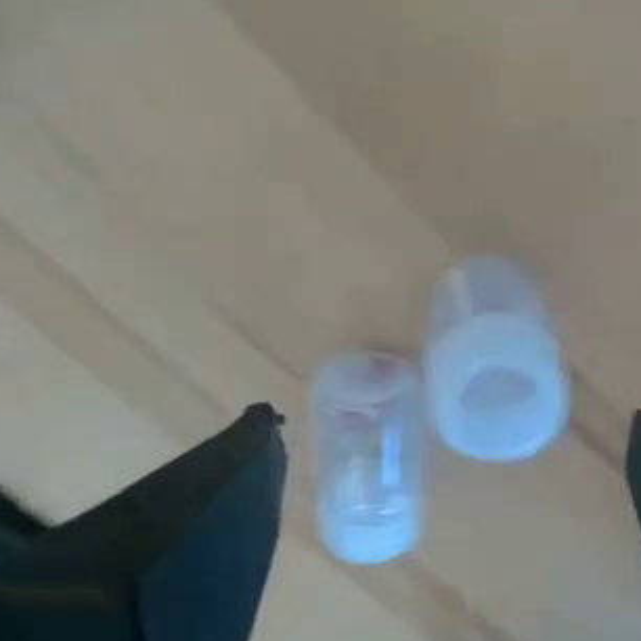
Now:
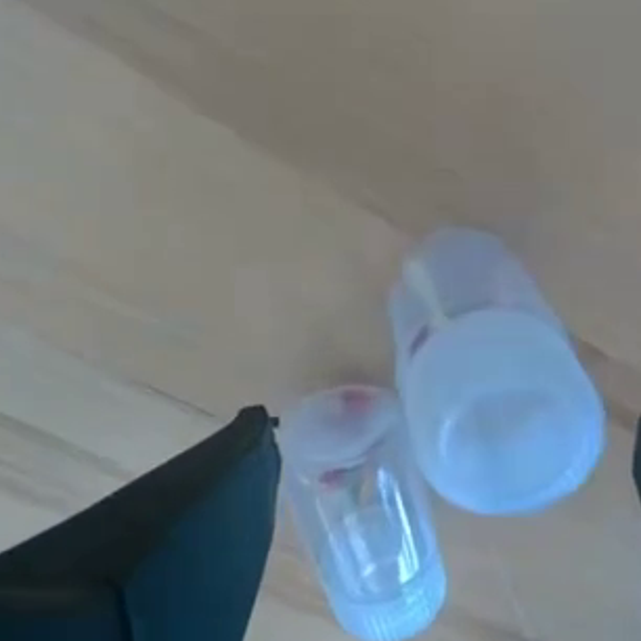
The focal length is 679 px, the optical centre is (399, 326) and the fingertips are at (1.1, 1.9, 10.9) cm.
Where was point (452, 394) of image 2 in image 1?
[465, 368]
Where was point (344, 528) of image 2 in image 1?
[347, 468]
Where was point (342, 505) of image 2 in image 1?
[351, 446]
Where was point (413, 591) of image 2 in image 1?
[393, 523]
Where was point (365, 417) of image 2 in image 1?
[387, 378]
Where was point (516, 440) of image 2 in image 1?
[502, 403]
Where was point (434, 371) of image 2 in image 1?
[453, 349]
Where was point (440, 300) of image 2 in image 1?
[471, 303]
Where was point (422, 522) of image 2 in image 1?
[414, 467]
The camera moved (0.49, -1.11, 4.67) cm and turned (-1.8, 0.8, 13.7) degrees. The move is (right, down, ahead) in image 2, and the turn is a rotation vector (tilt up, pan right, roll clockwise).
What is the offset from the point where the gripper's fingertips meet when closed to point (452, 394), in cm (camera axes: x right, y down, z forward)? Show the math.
Match in image 1: (465, 368)
Lens distortion: small
Corrected for the turn = (465, 368) rotated by (1.8, -0.8, -13.7) degrees = (461, 331)
Shift in y = 331 - 394 = -63 px
Pixels from centre = 331 - 326 = 5 px
Depth = (focal length * move down - pixels from centre * move ahead) / shift = (679 * (-1.11) - 5 * 4.67) / (-63) = (-753.69 - 23.35) / (-63) = -777.04 / (-63) = 12.3 cm
Right of the camera = (x - centre x) * depth / focal length = (452 - 399) * 12.3 / 679 = 1.0 cm
Down from the camera = (y - centre y) * depth / focal length = (394 - 326) * 12.3 / 679 = 1.2 cm
From the fingertips = (right, down, depth) - fingertips = (1.0, 1.2, 12.3) - (1.1, 1.9, 10.9) = (-0.1, -0.7, 1.4) cm
Between the fingers? no
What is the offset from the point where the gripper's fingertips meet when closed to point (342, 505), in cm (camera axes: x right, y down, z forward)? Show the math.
Match in image 1: (351, 446)
Lens distortion: small
Corrected for the turn = (351, 446) rotated by (1.8, -0.8, -13.7) degrees = (369, 433)
Shift in y = 433 - 505 = -72 px
Pixels from centre = 433 - 326 = 107 px
Depth = (focal length * move down - pixels from centre * move ahead) / shift = (679 * (-1.11) - 107 * 4.67) / (-72) = (-753.69 - 499.69) / (-72) = -1253.38 / (-72) = 17.4 cm
Right of the camera = (x - centre x) * depth / focal length = (342 - 399) * 17.4 / 679 = -1.5 cm
Down from the camera = (y - centre y) * depth / focal length = (505 - 326) * 17.4 / 679 = 4.6 cm
From the fingertips = (right, down, depth) - fingertips = (-1.5, 4.6, 17.4) - (1.1, 1.9, 10.9) = (-2.6, 2.7, 6.5) cm
Between the fingers? no
